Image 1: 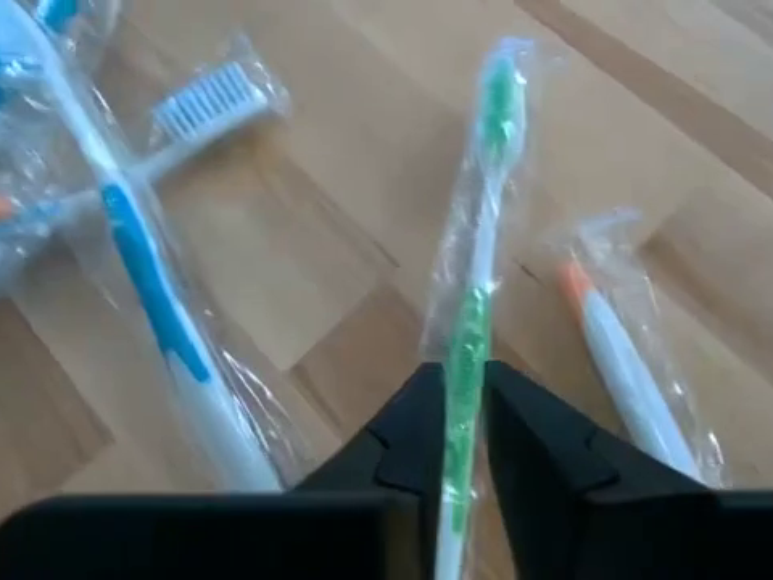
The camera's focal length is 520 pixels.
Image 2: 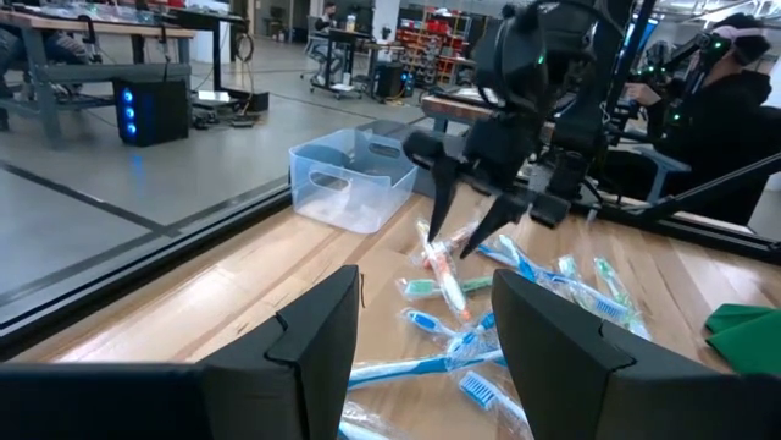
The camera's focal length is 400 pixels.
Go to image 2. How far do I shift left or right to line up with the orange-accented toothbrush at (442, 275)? The off-center distance of the orange-accented toothbrush at (442, 275) from the gripper centerline is 0.043 m right.
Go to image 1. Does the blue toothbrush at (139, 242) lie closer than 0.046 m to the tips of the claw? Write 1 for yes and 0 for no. 0
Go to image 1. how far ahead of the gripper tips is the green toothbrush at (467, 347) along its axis The remaining forward travel before the fingers are even with the green toothbrush at (467, 347) is 0.029 m.
